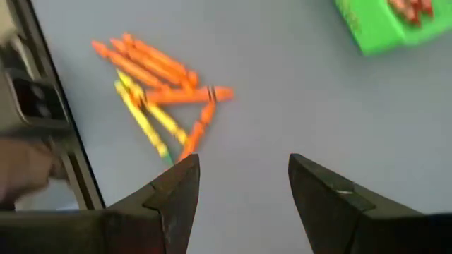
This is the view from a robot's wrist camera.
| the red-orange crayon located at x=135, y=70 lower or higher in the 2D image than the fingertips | Higher. |
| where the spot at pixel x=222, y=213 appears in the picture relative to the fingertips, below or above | Below. |
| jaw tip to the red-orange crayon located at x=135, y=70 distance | 16.1 cm. |
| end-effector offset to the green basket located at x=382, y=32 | 11.5 cm right, then 6.2 cm up, then 10.1 cm forward. |
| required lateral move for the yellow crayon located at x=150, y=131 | Left. |
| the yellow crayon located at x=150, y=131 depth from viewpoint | 20.7 cm. |
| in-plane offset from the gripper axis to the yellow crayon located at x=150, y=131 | 7.8 cm left, then 2.2 cm down. |
